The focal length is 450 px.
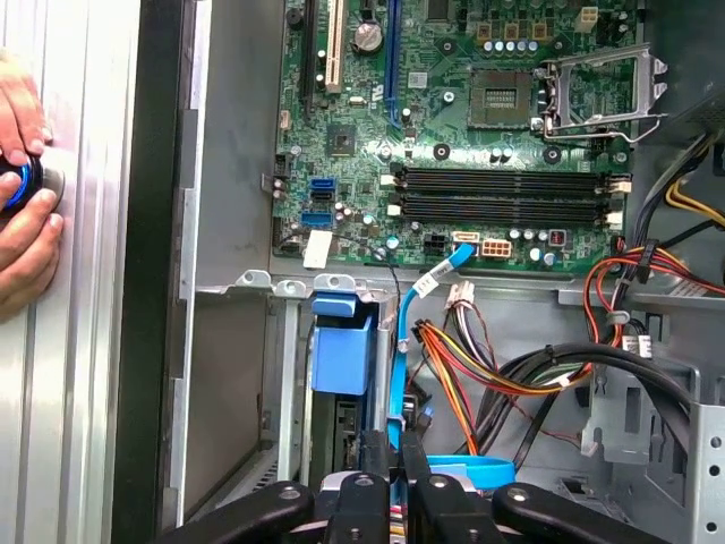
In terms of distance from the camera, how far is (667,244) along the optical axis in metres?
0.300

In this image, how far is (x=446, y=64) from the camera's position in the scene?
12.45 inches

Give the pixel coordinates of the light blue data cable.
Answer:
(399, 341)

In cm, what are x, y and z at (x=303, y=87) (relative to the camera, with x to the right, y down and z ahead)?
(-4.3, -13.6, 32.0)

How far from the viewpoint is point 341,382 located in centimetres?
18.1

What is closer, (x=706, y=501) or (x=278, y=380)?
(x=706, y=501)

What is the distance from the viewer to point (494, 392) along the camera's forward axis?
275mm

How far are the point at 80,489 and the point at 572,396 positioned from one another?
401mm

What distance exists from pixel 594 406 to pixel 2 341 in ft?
1.515

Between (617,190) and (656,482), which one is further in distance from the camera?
(617,190)

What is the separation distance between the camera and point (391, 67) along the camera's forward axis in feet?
1.034

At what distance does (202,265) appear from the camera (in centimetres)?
24.0

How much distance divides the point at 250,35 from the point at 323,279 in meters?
0.197

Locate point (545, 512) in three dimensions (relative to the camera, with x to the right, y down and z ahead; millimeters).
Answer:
(40, 52, 98)

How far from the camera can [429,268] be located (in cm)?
32.5

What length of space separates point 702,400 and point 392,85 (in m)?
0.260

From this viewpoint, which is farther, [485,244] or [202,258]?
[485,244]

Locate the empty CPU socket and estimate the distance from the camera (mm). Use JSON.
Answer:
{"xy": [505, 95], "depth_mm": 309}

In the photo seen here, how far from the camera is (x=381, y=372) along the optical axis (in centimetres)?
19.0

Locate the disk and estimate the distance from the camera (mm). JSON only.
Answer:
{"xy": [340, 350], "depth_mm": 182}
